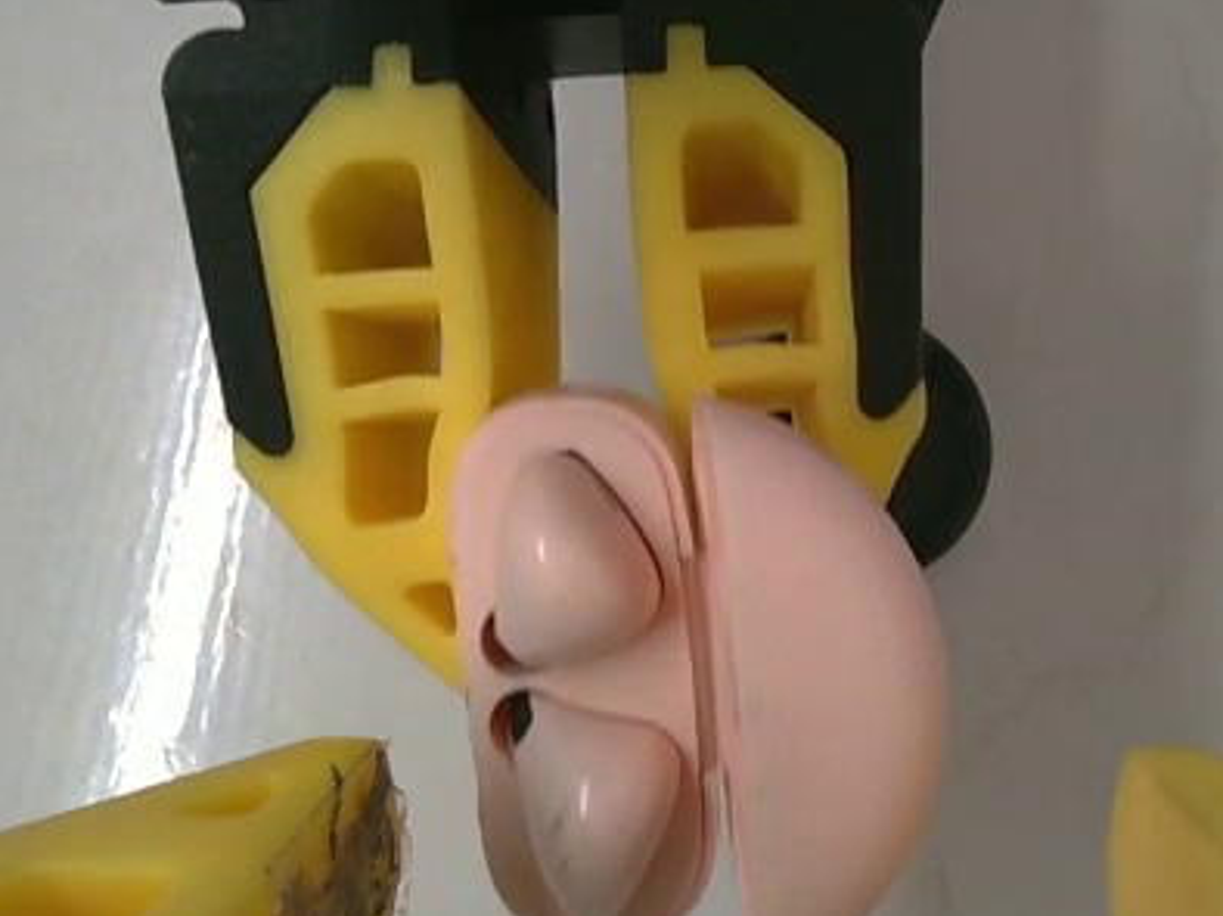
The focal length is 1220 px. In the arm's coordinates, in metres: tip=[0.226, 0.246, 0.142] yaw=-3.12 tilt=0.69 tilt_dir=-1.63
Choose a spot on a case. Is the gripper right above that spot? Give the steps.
Case: pixel (814, 706)
Where the gripper would land: (753, 800)
Offset right in the image ≈ 0.002 m
Offset up in the image ≈ 0.008 m
Image right, in the arm's axes = (cos(yaw), sin(yaw)) = (cos(-3.12), sin(-3.12)) = (-1.000, -0.022)
Image up, in the arm's axes = (-sin(yaw), cos(yaw)) = (0.022, -1.000)
Move = offset right × image right + offset up × image up = 0.002 × (-1.000, -0.022) + 0.008 × (0.022, -1.000) = (-0.002, -0.008) m
Target = tip + move = (0.226, 0.246) + (-0.002, -0.008) = (0.224, 0.238) m
Distance to move = √((-0.002)² + (-0.008)²) = 0.008 m
Lined up (within 0.02 m)? 0.008 < 0.02, so yes
